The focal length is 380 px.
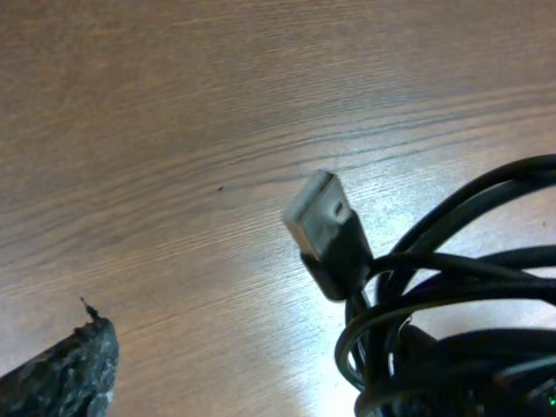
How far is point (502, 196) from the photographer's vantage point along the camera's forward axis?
8.5 cm

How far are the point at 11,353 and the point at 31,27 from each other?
176 millimetres

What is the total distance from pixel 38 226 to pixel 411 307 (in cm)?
19.1

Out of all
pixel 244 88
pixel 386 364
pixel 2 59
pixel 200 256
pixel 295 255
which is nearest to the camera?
pixel 386 364

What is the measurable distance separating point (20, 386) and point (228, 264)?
188 mm

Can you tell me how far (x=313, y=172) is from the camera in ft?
0.826

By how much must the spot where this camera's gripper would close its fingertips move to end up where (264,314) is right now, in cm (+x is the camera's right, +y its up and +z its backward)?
(-0.5, -4.3, -17.8)

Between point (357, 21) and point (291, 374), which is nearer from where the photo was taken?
point (357, 21)

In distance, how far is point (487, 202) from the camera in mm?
85

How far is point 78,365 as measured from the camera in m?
0.075

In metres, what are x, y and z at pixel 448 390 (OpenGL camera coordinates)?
(0.034, -0.036, -0.075)

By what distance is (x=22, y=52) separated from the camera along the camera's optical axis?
0.167 meters

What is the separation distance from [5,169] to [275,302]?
0.608 feet

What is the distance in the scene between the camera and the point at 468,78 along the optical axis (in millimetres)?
281

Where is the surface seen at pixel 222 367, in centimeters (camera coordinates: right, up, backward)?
(-4.1, -11.7, -27.3)

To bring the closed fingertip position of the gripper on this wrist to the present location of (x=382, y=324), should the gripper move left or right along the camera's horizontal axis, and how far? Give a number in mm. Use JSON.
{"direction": "right", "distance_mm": 29}

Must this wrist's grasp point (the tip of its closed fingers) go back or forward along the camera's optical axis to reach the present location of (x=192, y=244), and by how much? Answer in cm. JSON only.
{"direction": "forward", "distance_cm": 13.8}

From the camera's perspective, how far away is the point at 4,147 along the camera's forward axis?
0.176m

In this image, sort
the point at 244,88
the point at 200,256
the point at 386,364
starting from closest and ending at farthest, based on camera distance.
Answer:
the point at 386,364 < the point at 244,88 < the point at 200,256

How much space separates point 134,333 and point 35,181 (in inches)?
4.36

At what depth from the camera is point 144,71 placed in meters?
0.191

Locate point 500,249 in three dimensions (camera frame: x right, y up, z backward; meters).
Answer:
(0.213, -0.039, -0.366)

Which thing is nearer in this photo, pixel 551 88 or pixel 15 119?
pixel 15 119

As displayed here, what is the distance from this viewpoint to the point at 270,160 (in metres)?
0.236

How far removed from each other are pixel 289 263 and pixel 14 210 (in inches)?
6.65

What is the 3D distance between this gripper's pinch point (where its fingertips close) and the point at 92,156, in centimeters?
14.8

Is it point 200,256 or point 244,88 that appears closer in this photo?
point 244,88
